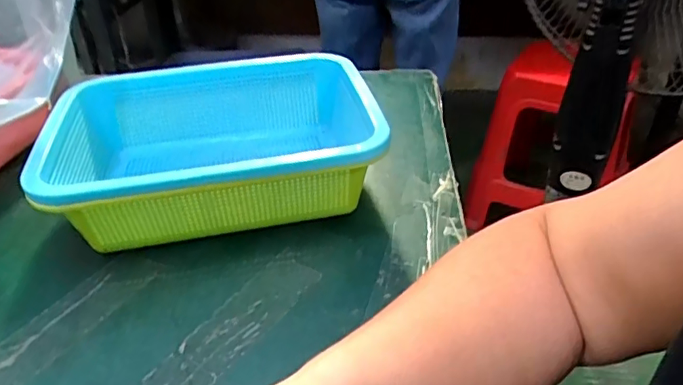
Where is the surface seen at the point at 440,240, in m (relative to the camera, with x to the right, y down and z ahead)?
(0.080, 0.039, 0.434)

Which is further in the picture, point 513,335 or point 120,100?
point 120,100

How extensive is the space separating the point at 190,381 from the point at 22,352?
119mm

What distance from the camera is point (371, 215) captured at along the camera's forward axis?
0.462 metres

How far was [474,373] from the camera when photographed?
0.259 m

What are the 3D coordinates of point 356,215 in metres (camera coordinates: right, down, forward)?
(0.012, 0.020, 0.459)

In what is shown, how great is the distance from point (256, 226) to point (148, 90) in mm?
182

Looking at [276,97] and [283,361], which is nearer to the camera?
[283,361]

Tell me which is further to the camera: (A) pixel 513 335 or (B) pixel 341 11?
(B) pixel 341 11

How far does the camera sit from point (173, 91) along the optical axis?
1.685 feet

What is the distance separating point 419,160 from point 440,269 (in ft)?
0.780

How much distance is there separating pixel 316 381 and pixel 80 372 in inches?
7.65

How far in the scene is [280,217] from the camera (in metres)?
0.434

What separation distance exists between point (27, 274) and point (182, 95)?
206 mm

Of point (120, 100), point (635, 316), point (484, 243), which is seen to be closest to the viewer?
point (635, 316)

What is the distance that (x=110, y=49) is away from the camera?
1.660 metres

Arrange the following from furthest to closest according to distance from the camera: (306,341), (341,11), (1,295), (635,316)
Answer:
(341,11) > (1,295) > (306,341) > (635,316)

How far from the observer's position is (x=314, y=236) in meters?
0.442

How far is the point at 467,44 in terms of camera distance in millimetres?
2119

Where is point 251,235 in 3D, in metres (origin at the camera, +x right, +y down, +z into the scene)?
(-0.073, 0.035, 0.436)

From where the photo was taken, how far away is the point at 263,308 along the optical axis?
38.0 cm

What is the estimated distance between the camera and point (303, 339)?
1.202 feet

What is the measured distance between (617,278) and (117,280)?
336 mm
